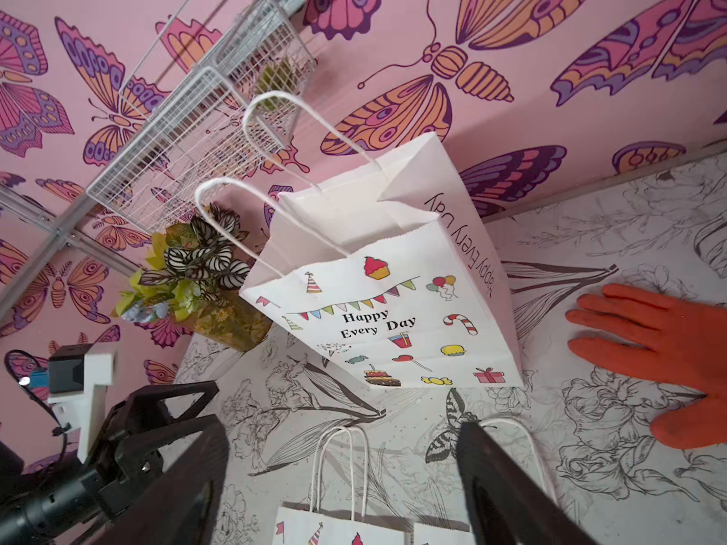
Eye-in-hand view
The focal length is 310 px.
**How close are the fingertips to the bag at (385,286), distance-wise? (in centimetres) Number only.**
17.8

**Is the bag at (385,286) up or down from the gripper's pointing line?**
down

